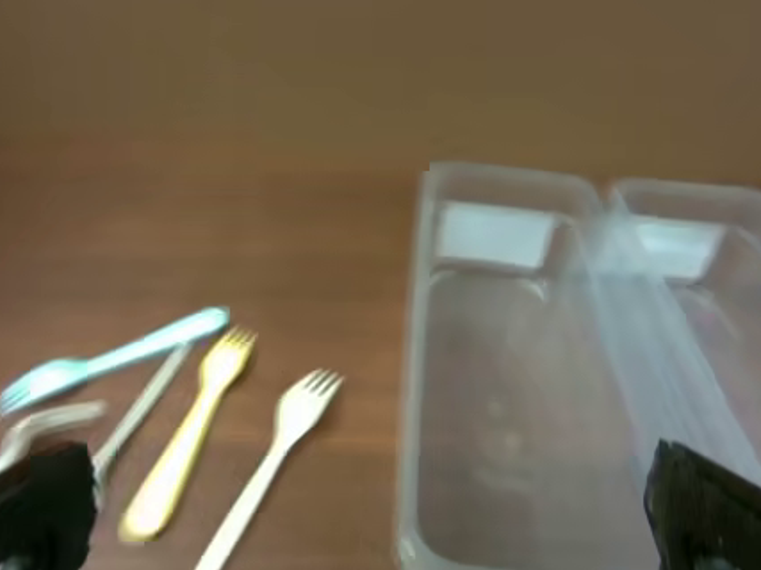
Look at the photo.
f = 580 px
If you read the photo like a line of English text, does the yellow fork at (152, 504) come after or before the middle? -> Before
When passing the white fork at (307, 398) over to the yellow fork at (152, 504), does the object travel leftward in the photo? -> Yes
